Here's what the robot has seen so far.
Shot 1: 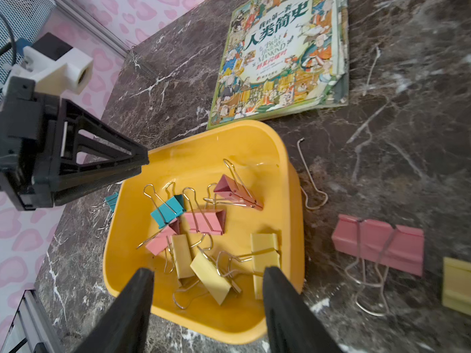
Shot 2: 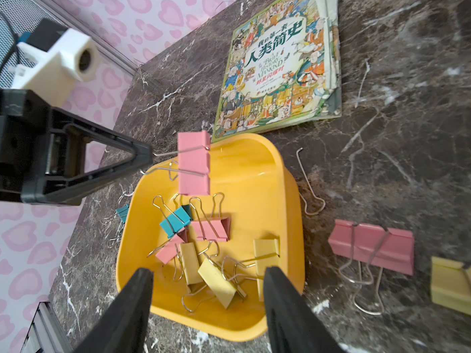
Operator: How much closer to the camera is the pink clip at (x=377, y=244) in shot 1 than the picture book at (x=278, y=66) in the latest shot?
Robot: 164 mm
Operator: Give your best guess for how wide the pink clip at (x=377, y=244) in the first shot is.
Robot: 28 mm
